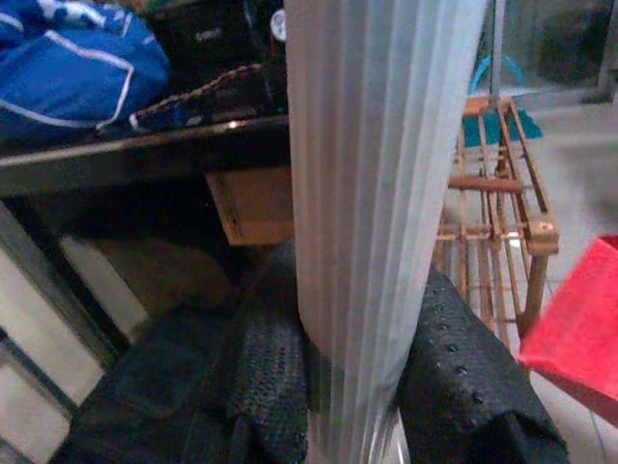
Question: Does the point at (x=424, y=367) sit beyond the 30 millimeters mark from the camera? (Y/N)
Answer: Y

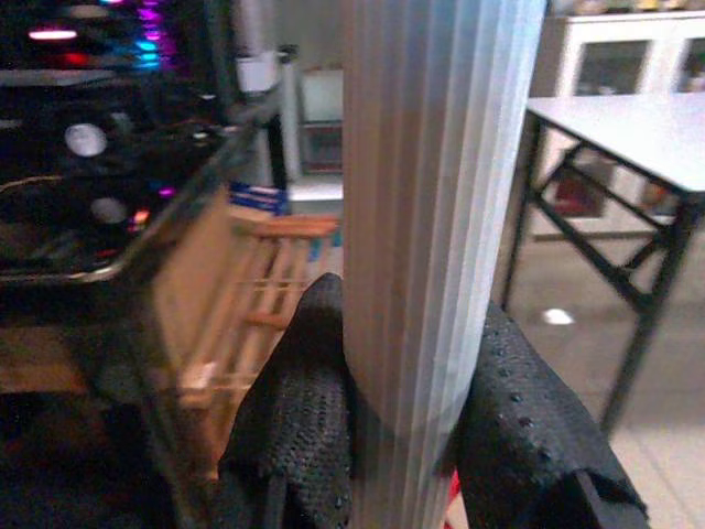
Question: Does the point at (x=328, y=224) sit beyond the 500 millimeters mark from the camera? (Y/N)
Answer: Y

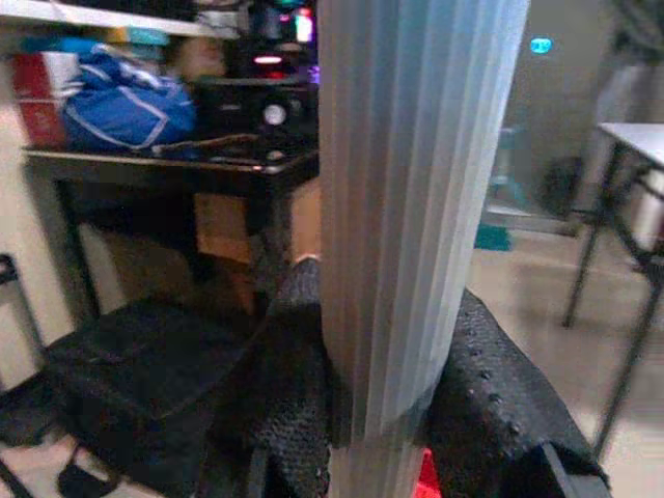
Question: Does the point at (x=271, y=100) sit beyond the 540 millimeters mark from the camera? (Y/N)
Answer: Y

